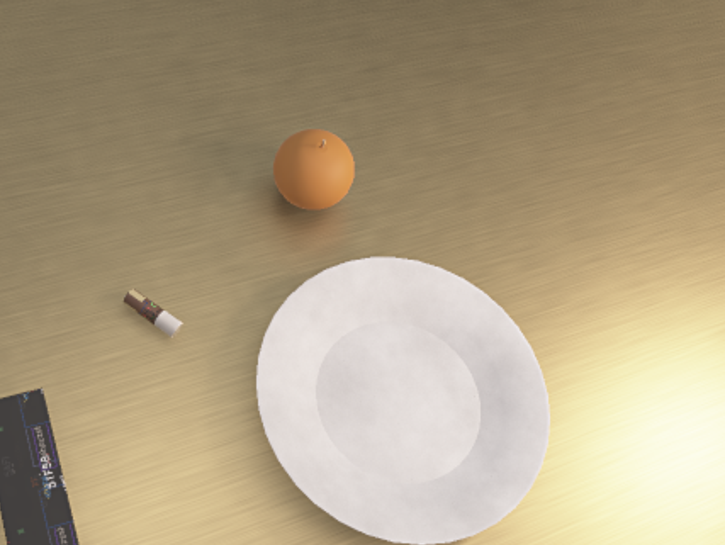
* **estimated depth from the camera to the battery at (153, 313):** 0.773 m
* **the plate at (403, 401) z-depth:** 0.802 m
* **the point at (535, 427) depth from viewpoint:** 0.802 m
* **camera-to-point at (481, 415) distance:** 0.814 m
